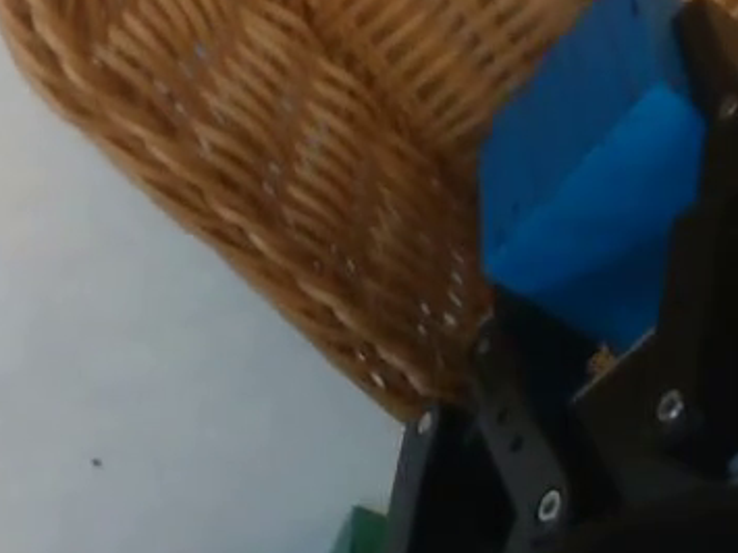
Seen from the camera, which is farther off, the point at (80, 94) or the point at (369, 38)?
[A] the point at (80, 94)
[B] the point at (369, 38)
Answer: [B] the point at (369, 38)
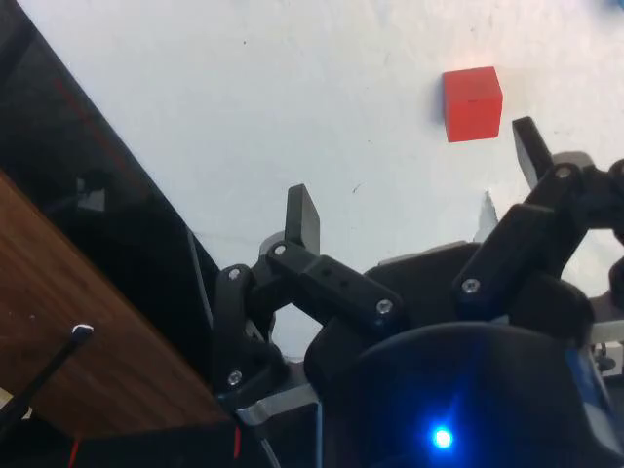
Seen from the camera, which is farther off, the point at (163, 221) or the point at (142, 71)?
[A] the point at (163, 221)
[B] the point at (142, 71)
Answer: [A] the point at (163, 221)
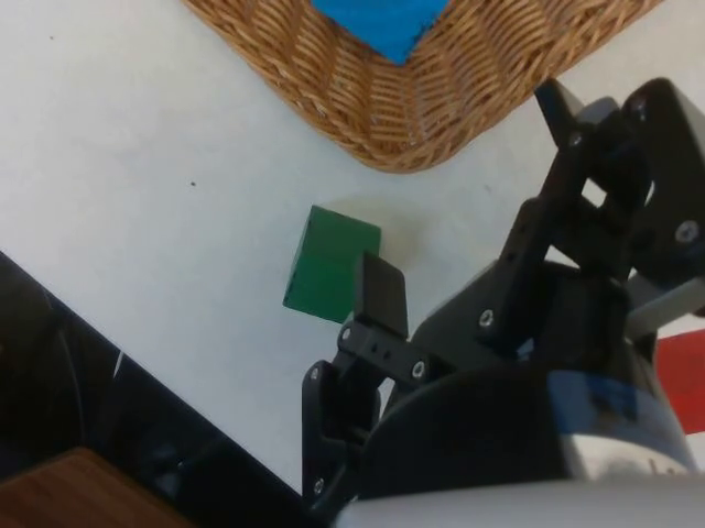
Seen from the camera, which is farther off, the point at (490, 80) or the point at (239, 474)?
[A] the point at (490, 80)
[B] the point at (239, 474)
Answer: [B] the point at (239, 474)
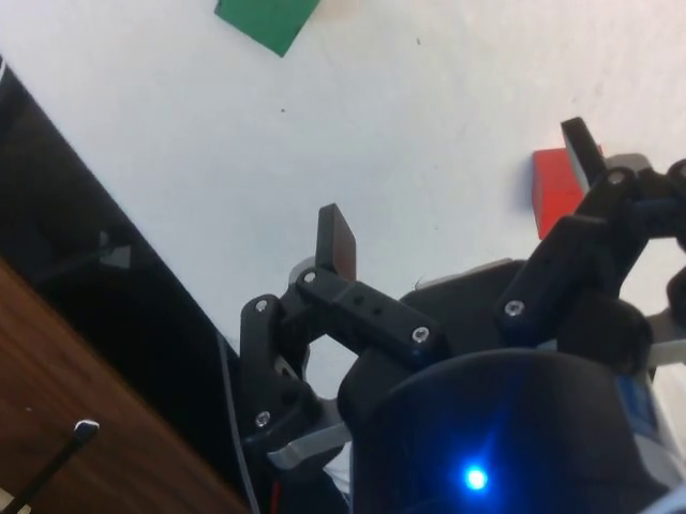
Seen from the camera, which is farther off, the point at (23, 214) or the point at (278, 23)?
[A] the point at (23, 214)
[B] the point at (278, 23)
Answer: [A] the point at (23, 214)
